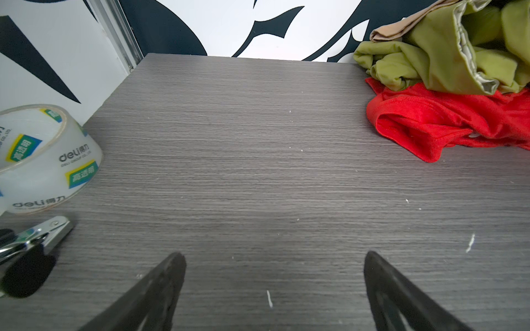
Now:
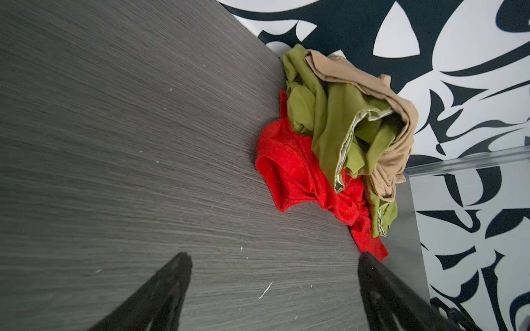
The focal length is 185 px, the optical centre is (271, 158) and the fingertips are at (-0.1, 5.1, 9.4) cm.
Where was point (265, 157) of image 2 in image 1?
[382, 115]
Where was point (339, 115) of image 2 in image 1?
[437, 37]
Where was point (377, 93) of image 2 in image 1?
out of view
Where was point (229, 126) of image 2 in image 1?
[338, 116]
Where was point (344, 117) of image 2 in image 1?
[443, 33]
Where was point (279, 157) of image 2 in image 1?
[396, 108]
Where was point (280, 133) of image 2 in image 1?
[386, 99]
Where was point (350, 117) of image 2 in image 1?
[449, 24]
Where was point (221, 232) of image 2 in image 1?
[376, 188]
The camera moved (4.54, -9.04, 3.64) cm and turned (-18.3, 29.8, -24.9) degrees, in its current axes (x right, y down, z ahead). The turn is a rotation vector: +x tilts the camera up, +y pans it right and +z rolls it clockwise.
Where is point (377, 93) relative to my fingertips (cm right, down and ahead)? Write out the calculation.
In image 1: out of view, so can't triangulate
Depth ~ 21.9 cm
Right of the camera ~ 12.5 cm
Down from the camera ~ -7.2 cm
From the fingertips = (right, down, depth) - fingertips = (12.5, -7.2, 21.9) - (-0.1, 5.1, 9.4) = (12.6, -12.3, 12.5) cm
If I closed now, would that point be between the fingertips? no
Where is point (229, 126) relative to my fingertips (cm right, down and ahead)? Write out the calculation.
In image 1: (338, 116)
Lens distortion: small
With the camera's turn undone = (338, 116) rotated by (18.3, -29.8, 24.9) degrees = (268, 67)
Shift in y = 67 - 126 = -59 px
Pixels from centre = 67 - 158 = -91 px
Depth = (focal length * move down - pixels from centre * move ahead) / shift = (185 * (-9.04) - (-91) * 3.64) / (-59) = (-1672.4 - (-331.24)) / (-59) = -1341.16 / (-59) = 22.7 cm
Right of the camera ~ -5.1 cm
Down from the camera ~ -3.7 cm
From the fingertips = (right, down, depth) - fingertips = (-5.1, -3.7, 22.7) - (-0.1, 5.1, 9.4) = (-5.0, -8.8, 13.3) cm
If I closed now, would that point be between the fingertips? no
